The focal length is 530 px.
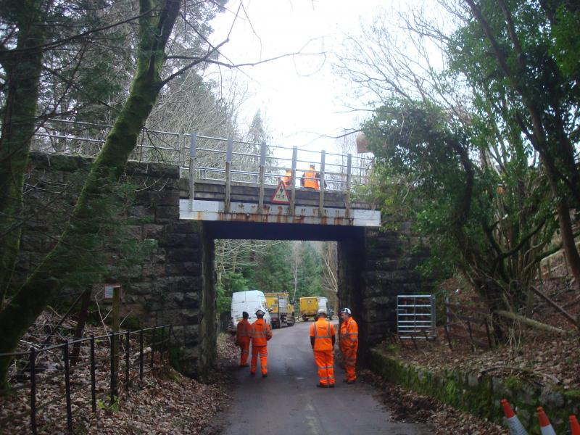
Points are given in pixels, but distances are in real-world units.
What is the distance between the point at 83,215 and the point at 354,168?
9960mm

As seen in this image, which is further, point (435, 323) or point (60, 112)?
point (435, 323)

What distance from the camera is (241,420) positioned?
9258 millimetres

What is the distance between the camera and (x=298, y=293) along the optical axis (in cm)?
6025

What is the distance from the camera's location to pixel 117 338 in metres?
8.62

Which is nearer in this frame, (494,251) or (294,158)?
(494,251)

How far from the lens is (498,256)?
10.6m

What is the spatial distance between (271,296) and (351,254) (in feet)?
79.6

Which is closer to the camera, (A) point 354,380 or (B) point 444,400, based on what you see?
(B) point 444,400

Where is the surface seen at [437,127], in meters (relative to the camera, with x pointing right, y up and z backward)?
(2.81, 1.72, -10.02)

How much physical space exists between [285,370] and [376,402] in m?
5.71

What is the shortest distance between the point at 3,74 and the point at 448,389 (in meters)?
8.00

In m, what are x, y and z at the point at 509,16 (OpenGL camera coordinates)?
(2.79, 2.56, -6.69)

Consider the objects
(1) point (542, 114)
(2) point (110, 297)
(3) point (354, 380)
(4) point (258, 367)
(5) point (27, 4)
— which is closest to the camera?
(5) point (27, 4)

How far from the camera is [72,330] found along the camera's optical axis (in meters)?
10.2

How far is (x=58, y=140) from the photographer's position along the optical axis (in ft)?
47.8

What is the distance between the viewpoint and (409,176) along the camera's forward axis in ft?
36.3

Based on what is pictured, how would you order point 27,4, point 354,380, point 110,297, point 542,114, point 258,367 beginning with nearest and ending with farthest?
point 27,4
point 542,114
point 110,297
point 354,380
point 258,367

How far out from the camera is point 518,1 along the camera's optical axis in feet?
23.9

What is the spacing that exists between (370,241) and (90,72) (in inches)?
403

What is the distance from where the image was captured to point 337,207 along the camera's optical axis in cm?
1427

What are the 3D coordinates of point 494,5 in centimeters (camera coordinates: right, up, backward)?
(290, 301, -746)

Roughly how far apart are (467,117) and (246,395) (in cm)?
883
